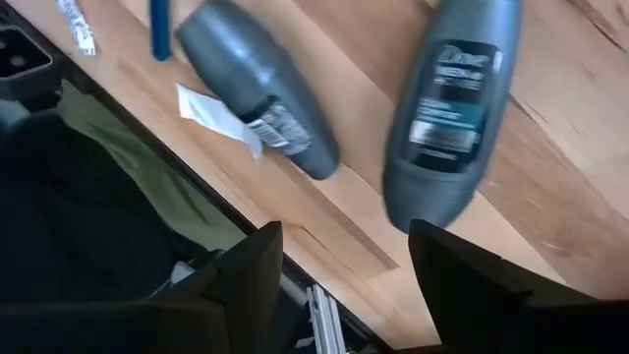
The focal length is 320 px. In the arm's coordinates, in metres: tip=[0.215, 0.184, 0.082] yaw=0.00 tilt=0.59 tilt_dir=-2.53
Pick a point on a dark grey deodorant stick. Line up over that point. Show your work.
Dark grey deodorant stick: pixel (447, 108)
Where the gripper would land: (396, 159)
Error right in the image: about 0.015 m
Error up in the image: about 0.025 m
Image right, in the arm's axes = (cos(yaw), sin(yaw)) = (cos(0.00), sin(0.00)) = (1.000, 0.000)
Image up, in the arm's axes = (-sin(yaw), cos(yaw)) = (0.000, 1.000)
Move = error right * image right + error up * image up = 0.015 * (1.000, 0.000) + 0.025 * (0.000, 1.000) = (0.015, 0.025) m
Goal = tip + move = (0.215, 0.184) + (0.015, 0.025) = (0.230, 0.209) m
Length of the move = sqrt(0.015^2 + 0.025^2) = 0.029 m
Already lined up (within 0.02 m)? 0.029 >= 0.02, so no
